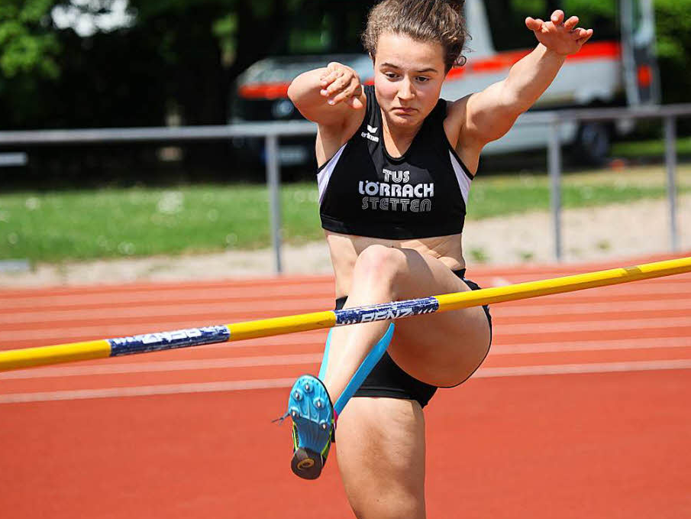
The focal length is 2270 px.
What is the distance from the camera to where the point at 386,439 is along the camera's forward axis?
6536mm

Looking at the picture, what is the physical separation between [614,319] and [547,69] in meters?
10.9

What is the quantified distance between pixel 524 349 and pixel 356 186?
9299mm

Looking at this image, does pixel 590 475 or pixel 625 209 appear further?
pixel 625 209

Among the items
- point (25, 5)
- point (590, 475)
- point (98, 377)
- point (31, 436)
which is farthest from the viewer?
point (25, 5)

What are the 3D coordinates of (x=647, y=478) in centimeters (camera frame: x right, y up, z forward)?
(136, -99, 1027)

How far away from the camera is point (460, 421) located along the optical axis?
12358mm

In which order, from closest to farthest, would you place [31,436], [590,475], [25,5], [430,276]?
[430,276] < [590,475] < [31,436] < [25,5]

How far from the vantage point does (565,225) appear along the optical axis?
24.7m

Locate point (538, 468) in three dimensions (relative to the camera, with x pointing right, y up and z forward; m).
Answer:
(0.90, -0.98, 10.63)

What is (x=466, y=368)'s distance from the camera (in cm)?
676

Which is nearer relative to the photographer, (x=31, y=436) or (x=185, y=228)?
(x=31, y=436)

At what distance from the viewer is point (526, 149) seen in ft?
105

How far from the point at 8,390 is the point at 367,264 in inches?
349

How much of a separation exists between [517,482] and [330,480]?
922mm

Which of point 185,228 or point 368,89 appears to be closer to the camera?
point 368,89

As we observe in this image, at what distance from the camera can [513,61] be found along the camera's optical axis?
108ft

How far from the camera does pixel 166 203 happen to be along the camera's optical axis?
1114 inches

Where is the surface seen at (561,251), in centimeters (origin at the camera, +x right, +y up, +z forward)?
(197, 7, 2075)

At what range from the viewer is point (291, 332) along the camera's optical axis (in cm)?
586

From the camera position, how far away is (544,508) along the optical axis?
31.3 feet

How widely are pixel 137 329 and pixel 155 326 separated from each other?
0.51 ft

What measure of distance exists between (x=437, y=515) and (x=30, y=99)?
83.3ft
